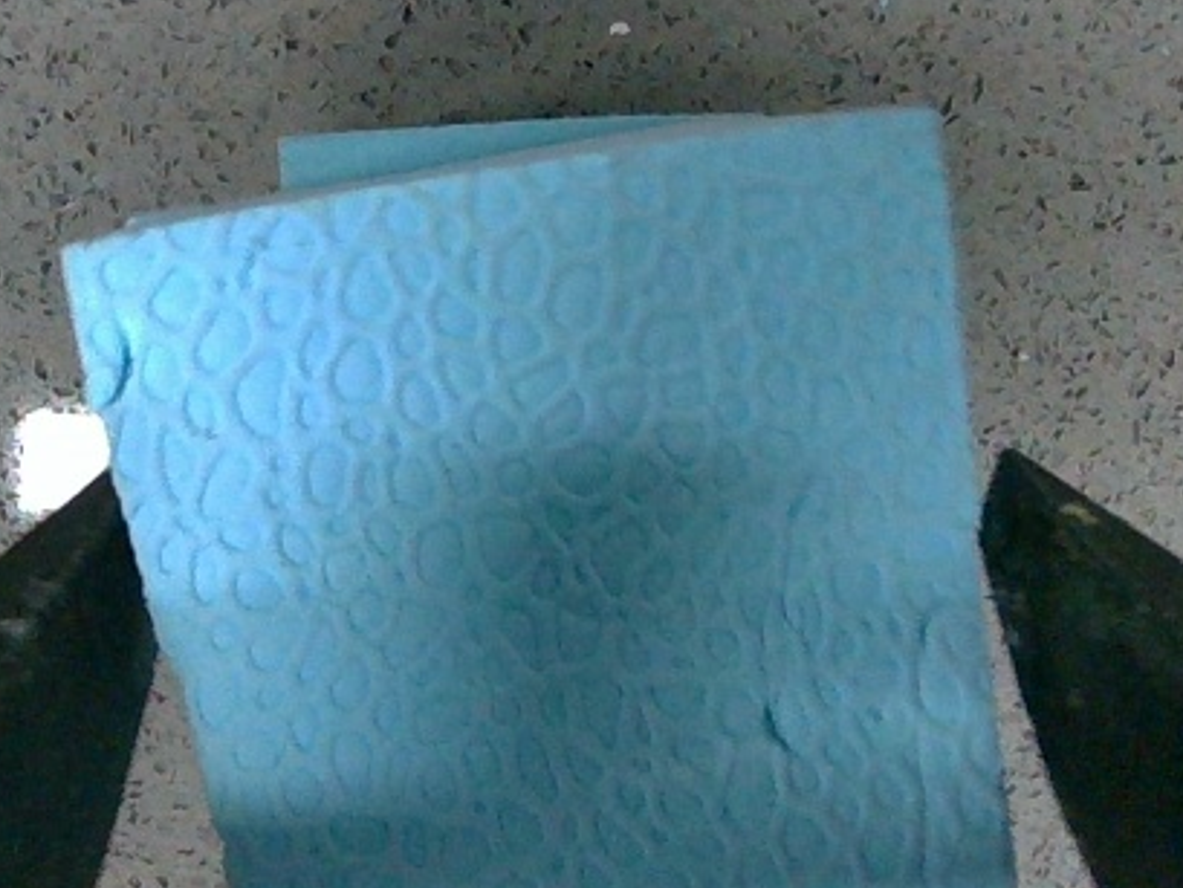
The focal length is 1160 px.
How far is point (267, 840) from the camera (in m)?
0.080
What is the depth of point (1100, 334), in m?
0.206
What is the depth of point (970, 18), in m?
0.200
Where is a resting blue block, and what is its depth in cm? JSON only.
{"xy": [551, 478], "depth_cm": 7.8}
